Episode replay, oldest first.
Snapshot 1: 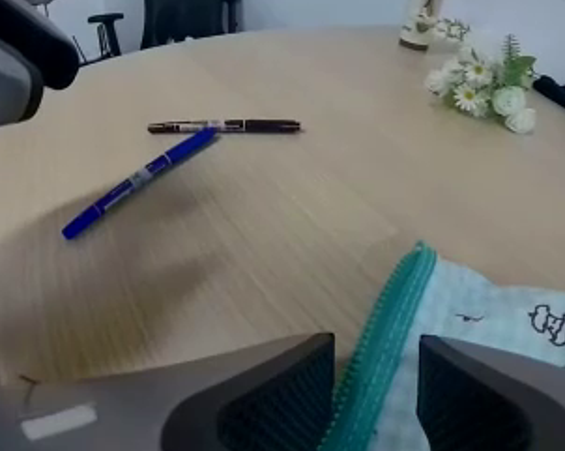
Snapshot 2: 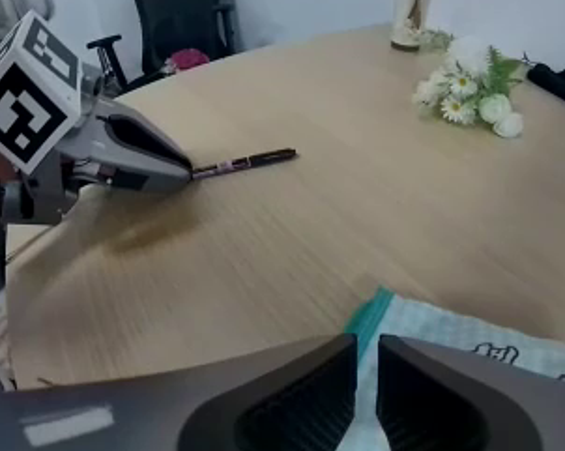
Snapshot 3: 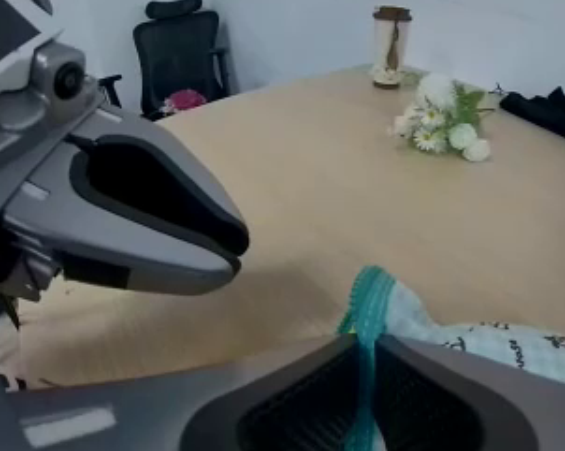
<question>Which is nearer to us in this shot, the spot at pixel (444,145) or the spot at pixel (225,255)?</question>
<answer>spot at pixel (225,255)</answer>
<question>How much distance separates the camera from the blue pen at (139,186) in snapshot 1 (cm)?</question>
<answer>21.3</answer>
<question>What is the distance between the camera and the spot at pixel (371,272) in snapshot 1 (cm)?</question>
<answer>16.1</answer>
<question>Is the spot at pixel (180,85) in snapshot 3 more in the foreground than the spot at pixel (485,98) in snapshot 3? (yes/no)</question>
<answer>No</answer>
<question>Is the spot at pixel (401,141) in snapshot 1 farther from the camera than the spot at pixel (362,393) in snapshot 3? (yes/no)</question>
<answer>Yes</answer>
